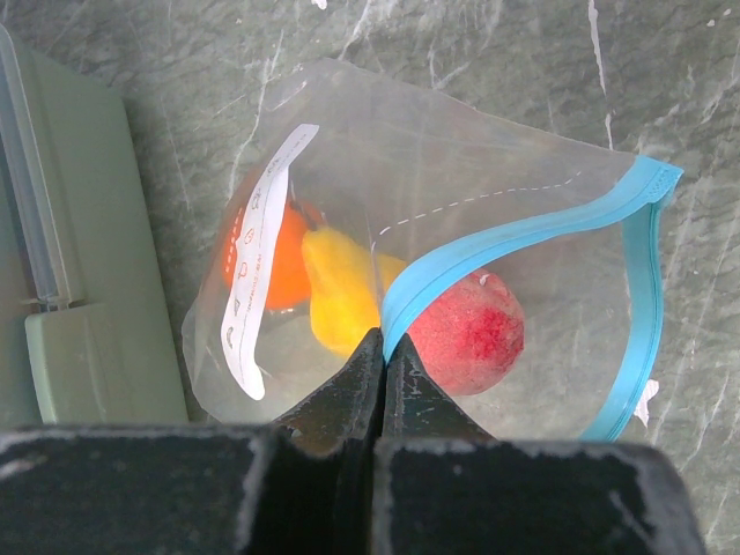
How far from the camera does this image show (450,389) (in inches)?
9.36

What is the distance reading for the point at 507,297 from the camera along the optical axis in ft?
0.775

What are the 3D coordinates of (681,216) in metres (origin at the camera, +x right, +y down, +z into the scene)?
(0.205, -0.040, 0.310)

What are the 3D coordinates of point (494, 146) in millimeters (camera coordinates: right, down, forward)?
(85, -89, 334)

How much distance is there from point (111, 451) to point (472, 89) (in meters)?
0.344

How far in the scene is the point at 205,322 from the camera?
402mm

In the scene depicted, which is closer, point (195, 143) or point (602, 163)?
point (602, 163)

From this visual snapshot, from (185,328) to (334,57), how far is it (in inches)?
9.34

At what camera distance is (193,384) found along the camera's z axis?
41.1 centimetres

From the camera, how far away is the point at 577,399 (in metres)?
0.339

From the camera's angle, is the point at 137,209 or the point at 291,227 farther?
the point at 137,209

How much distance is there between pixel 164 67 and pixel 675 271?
1.306 ft

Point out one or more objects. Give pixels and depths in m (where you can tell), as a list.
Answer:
- red-blushed peach (468, 337): 0.224 m
- teal-blue zipper (641, 266)
- clear zip-top bag (468, 174)
- orange fruit (282, 260)
- yellow fruit (346, 295): 0.279 m

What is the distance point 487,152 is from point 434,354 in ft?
0.554

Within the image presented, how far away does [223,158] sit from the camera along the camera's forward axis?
387 mm

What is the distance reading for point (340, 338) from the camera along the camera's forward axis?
0.285 metres

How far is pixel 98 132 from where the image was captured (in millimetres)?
358

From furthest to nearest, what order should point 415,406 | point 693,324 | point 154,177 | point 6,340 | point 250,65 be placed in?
point 154,177
point 250,65
point 693,324
point 6,340
point 415,406
